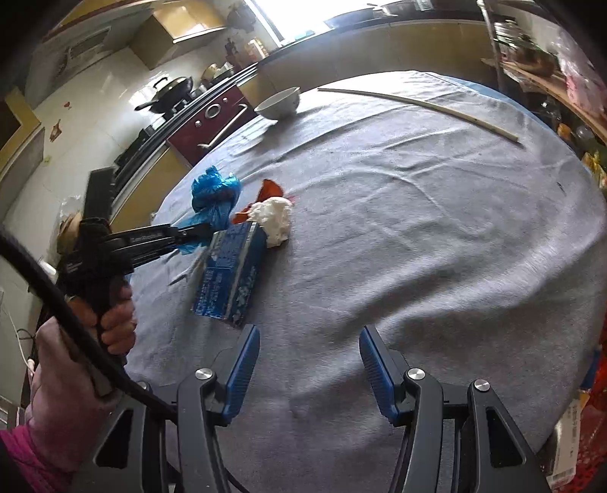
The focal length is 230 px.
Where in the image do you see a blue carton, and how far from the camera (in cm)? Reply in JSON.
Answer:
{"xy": [233, 279], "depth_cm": 19.1}

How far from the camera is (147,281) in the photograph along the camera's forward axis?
36.3cm

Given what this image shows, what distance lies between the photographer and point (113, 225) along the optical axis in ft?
1.603

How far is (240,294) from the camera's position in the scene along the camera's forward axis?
196mm

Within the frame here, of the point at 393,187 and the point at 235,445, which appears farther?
the point at 393,187

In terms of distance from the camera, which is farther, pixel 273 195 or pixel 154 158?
pixel 154 158

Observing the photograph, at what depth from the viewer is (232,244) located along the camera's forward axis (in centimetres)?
20.6

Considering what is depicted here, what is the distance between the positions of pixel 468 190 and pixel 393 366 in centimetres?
18.3

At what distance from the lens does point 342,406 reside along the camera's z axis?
134 millimetres

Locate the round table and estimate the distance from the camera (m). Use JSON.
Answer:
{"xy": [436, 228], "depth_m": 0.169}

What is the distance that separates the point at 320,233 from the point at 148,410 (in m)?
0.199

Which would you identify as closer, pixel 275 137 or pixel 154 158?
pixel 275 137

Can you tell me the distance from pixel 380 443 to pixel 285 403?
75 mm

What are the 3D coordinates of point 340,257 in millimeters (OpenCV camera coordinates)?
(28, -9, 198)

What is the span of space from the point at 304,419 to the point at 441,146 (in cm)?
30.3

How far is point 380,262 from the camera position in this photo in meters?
0.178

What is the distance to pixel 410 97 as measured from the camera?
300 millimetres

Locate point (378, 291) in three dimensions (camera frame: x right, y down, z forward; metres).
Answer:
(0.052, 0.017, 0.165)

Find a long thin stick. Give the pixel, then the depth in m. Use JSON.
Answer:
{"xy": [428, 105], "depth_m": 0.263}

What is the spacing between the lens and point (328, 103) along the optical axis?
416mm
